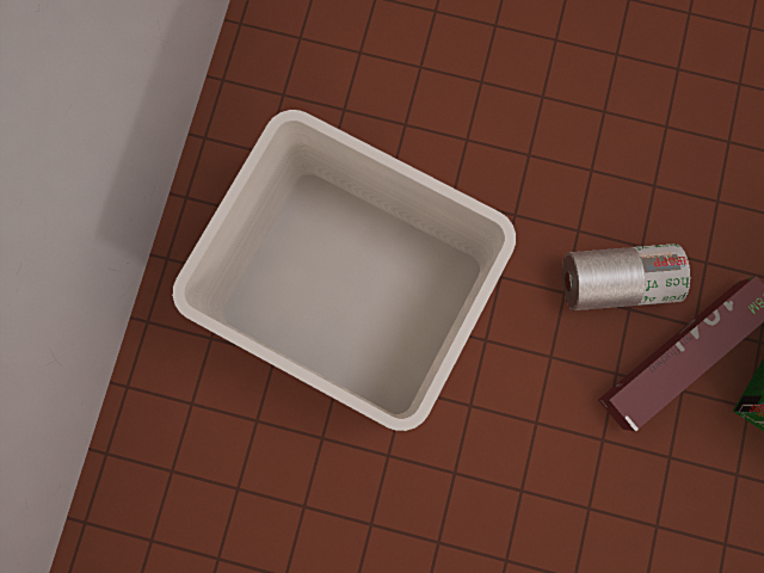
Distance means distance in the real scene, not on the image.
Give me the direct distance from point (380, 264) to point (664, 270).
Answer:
15.6cm.
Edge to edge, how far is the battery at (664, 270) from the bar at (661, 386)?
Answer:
1.5cm.
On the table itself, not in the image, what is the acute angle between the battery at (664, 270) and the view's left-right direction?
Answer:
5 degrees.
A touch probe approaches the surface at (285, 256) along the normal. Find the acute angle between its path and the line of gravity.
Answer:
0 degrees.
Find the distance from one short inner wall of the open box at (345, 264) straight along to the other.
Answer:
12.0cm.
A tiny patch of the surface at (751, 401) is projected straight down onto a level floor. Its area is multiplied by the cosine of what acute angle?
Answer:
90 degrees.
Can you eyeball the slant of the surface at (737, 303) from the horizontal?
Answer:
1 degree.
